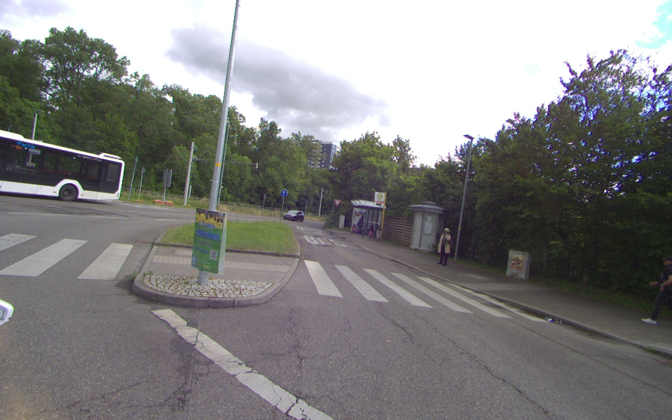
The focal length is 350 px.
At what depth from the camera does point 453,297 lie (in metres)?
9.25

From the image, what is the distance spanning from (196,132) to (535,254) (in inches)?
2869

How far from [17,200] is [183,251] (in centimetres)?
1283

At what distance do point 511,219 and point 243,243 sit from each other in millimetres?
11988

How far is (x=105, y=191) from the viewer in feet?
70.7

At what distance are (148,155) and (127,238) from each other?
7191 centimetres

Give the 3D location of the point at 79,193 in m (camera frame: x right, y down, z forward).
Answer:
(-14.98, -1.45, 20.04)

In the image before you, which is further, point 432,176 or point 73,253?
point 432,176

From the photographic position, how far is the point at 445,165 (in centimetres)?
2089

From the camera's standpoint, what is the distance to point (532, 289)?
1256cm

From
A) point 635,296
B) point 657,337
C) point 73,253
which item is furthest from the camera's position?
point 635,296

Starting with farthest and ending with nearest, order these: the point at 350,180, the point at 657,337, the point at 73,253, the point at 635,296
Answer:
the point at 350,180 → the point at 635,296 → the point at 657,337 → the point at 73,253

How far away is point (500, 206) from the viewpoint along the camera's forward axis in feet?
53.9

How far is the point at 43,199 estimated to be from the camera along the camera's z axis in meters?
19.0

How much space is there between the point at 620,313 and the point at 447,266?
6239mm

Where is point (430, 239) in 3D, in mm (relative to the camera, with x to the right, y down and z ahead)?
(5210, 1096, 19307)

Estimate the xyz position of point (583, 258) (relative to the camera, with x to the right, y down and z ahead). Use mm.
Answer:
(9974, 1531, 13996)

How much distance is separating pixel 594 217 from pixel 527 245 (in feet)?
12.0

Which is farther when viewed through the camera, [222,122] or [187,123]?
[187,123]

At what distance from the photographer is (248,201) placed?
7933 centimetres

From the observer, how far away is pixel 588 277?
559 inches

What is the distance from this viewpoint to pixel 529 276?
1435cm

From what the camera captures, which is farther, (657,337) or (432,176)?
(432,176)
